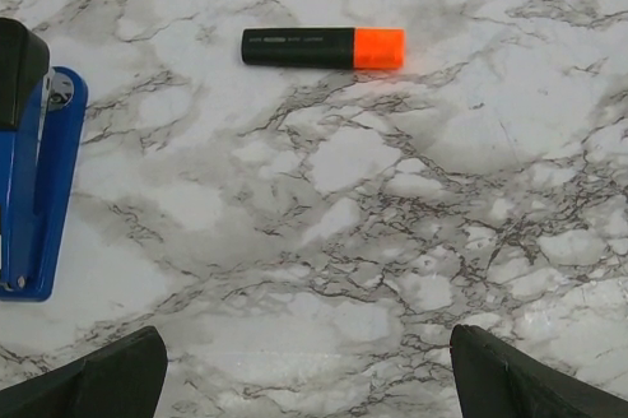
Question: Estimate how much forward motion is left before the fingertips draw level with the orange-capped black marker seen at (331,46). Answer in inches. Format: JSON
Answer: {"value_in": 9.2}

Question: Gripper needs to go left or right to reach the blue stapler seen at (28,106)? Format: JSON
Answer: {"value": "left"}

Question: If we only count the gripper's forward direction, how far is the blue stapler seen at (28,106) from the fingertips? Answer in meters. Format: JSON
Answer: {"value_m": 0.163}

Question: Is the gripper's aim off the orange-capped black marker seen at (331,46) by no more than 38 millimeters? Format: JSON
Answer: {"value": true}

